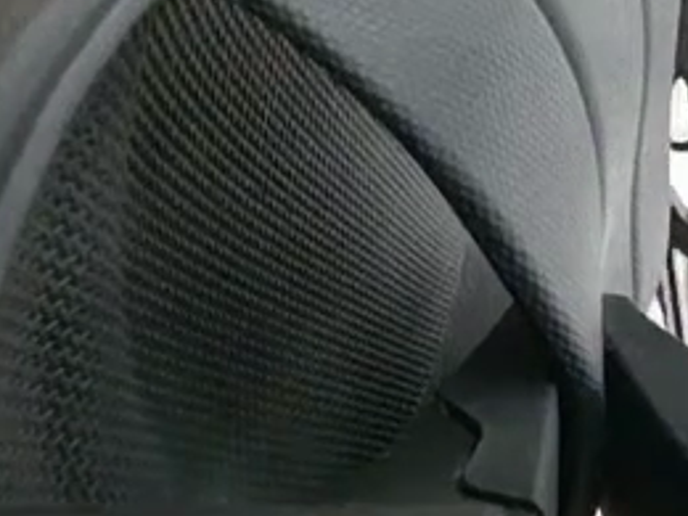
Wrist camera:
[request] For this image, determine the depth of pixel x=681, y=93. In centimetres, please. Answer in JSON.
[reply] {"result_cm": 56.5}
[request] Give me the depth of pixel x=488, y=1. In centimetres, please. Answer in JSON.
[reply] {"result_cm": 9.2}
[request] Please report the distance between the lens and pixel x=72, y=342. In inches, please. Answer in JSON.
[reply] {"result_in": 3.6}
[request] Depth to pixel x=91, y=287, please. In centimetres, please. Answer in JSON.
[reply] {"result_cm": 9.2}
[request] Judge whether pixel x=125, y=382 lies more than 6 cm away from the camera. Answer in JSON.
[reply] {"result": true}
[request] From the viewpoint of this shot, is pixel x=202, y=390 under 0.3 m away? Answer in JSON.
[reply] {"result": true}
